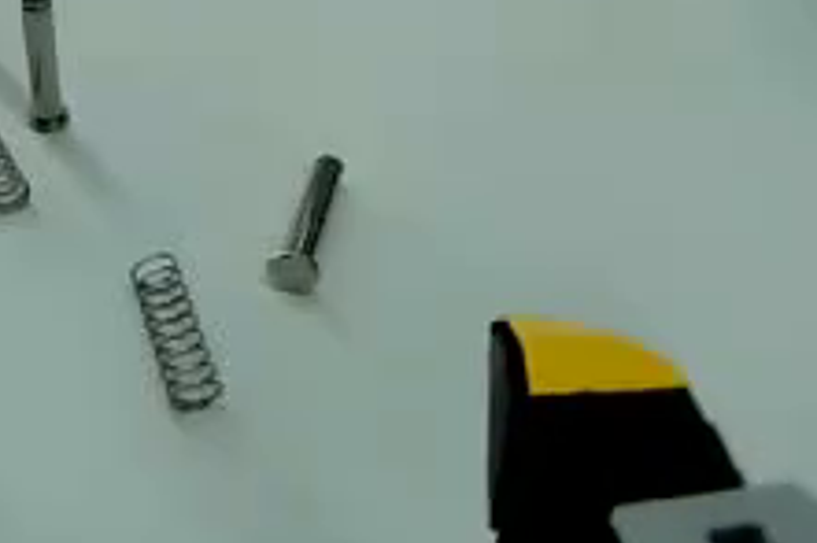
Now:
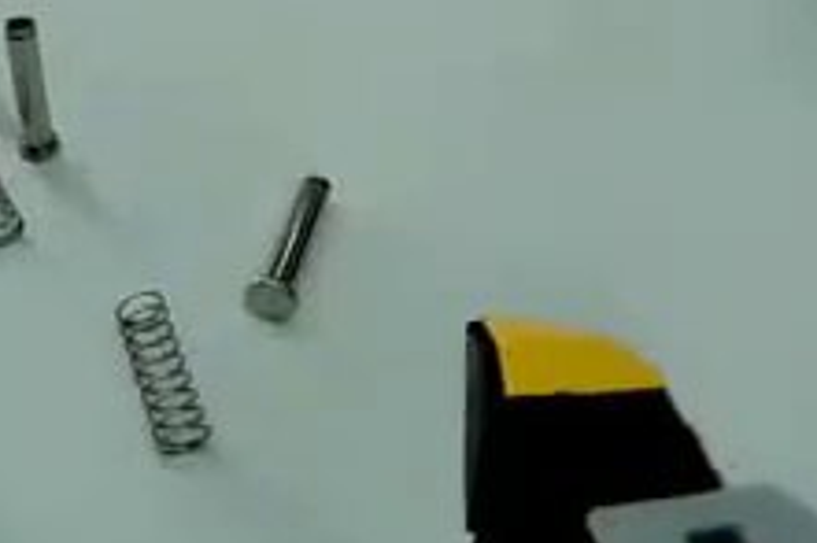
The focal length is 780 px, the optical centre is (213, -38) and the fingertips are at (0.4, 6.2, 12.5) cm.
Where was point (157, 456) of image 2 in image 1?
[168, 412]
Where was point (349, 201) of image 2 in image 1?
[360, 184]
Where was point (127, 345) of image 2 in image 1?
[141, 305]
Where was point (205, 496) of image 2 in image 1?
[215, 459]
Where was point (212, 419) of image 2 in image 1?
[225, 378]
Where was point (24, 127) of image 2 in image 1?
[34, 99]
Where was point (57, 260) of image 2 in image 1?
[64, 226]
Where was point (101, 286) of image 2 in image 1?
[112, 250]
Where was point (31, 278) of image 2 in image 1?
[37, 243]
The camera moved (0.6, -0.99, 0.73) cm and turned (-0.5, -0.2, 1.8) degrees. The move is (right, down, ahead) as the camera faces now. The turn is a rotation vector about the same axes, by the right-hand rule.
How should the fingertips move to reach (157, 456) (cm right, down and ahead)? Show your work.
Same point in image 1: (168, 412)
Lens distortion: too large to triangulate
Depth ~ 18.2 cm
Right of the camera ~ -1.5 cm
Down from the camera ~ 13.5 cm
Offset = (right, down, depth) - fingertips = (-1.5, 13.5, 18.2) - (0.4, 6.2, 12.5) = (-1.9, 7.3, 5.7) cm
Between the fingers? no
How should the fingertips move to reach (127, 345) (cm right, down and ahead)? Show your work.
Same point in image 1: (141, 305)
Lens distortion: too large to triangulate
Depth ~ 21.6 cm
Right of the camera ~ -2.6 cm
Down from the camera ~ 11.7 cm
Offset = (right, down, depth) - fingertips = (-2.6, 11.7, 21.6) - (0.4, 6.2, 12.5) = (-3.0, 5.5, 9.1) cm
Between the fingers? no
